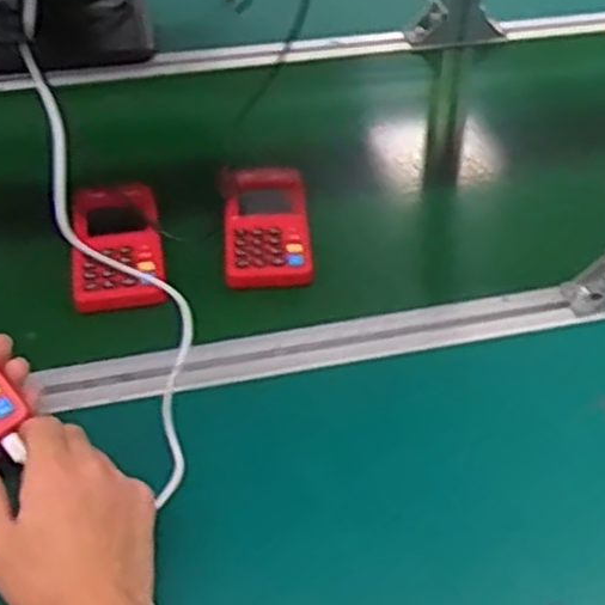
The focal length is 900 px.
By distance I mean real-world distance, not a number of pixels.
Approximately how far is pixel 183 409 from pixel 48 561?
0.541ft

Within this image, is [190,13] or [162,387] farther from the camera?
[190,13]

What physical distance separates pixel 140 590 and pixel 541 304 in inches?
15.51

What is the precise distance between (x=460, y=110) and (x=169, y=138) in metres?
0.354

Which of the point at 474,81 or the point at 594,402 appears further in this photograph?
the point at 474,81

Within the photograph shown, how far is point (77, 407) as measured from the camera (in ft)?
2.075

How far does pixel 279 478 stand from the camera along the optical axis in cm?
61.9

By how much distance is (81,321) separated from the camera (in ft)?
2.269

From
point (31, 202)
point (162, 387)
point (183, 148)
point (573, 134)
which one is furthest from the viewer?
point (573, 134)

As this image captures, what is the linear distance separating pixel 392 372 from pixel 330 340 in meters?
0.053

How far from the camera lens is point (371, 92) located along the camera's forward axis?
102.2 centimetres

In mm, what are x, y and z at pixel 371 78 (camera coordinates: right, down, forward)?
(78, -254, 1013)

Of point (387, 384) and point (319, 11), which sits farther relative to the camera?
point (319, 11)

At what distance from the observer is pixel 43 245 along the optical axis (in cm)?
76.9

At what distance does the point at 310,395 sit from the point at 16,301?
0.791 ft

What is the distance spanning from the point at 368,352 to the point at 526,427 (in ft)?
0.420

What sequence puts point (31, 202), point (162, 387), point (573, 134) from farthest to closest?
1. point (573, 134)
2. point (31, 202)
3. point (162, 387)

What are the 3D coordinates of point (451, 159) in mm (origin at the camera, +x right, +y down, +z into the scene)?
(187, -179, 1118)

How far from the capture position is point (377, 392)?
2.149 feet

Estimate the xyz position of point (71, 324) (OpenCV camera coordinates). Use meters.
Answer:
(-0.174, 0.017, 0.690)

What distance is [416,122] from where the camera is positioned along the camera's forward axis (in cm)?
107.9

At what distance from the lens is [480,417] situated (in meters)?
0.649

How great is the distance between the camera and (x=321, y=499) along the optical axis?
626 millimetres
